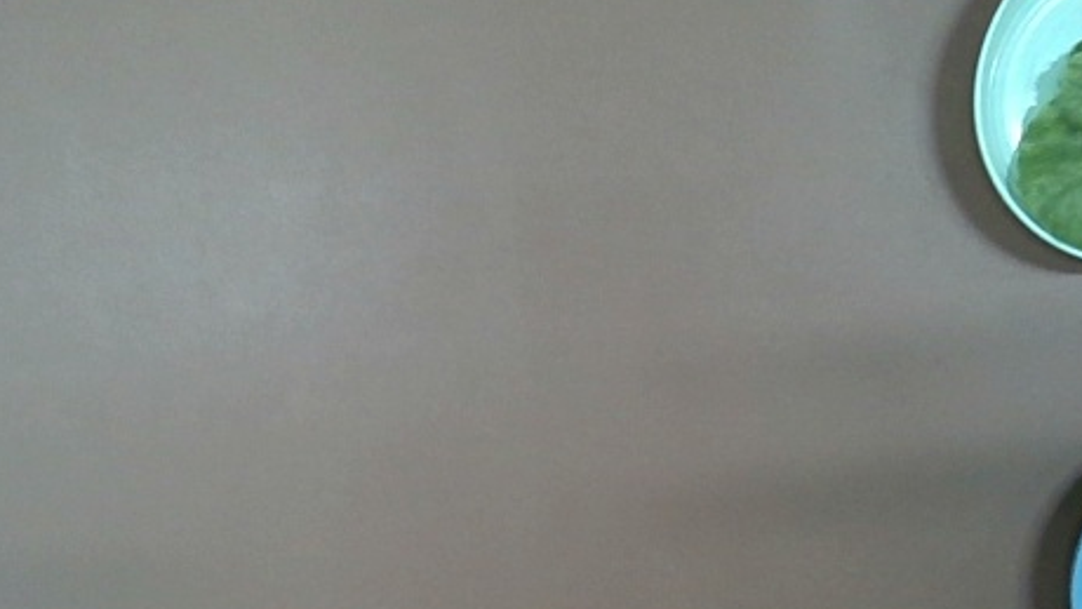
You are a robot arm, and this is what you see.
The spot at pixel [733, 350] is 0.0 centimetres above the table.
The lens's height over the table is 56.1 centimetres.
